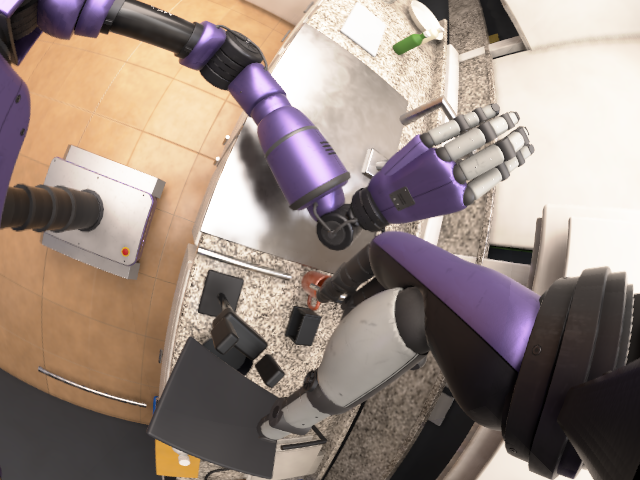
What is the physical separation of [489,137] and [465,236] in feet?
2.234

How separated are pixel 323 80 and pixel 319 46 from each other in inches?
5.77

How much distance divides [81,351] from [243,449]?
5.562 ft

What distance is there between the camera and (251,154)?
23.32 inches

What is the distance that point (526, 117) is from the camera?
0.687 meters

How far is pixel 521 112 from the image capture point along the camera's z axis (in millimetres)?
709

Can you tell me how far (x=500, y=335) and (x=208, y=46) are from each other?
0.567 meters

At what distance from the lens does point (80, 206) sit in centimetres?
60.5

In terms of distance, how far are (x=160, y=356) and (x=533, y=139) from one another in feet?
6.261

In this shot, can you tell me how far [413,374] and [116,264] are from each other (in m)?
1.504

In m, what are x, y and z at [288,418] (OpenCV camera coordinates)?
(-0.025, 0.139, 0.155)

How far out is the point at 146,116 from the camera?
1.090m

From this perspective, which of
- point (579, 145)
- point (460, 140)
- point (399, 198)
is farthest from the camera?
point (579, 145)

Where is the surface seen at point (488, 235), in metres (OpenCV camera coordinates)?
(0.622, -0.017, 0.757)

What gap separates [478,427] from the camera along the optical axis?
342 millimetres

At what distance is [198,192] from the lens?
1328mm

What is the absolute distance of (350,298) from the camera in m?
0.276

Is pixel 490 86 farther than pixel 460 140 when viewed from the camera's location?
Yes

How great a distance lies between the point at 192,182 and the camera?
1302mm

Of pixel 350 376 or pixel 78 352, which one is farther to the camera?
pixel 78 352

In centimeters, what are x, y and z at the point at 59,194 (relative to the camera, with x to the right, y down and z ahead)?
(-84.8, -14.8, 46.1)

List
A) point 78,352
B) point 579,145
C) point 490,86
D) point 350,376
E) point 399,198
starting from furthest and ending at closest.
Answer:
point 78,352
point 490,86
point 579,145
point 399,198
point 350,376

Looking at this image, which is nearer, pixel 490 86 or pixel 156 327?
pixel 490 86
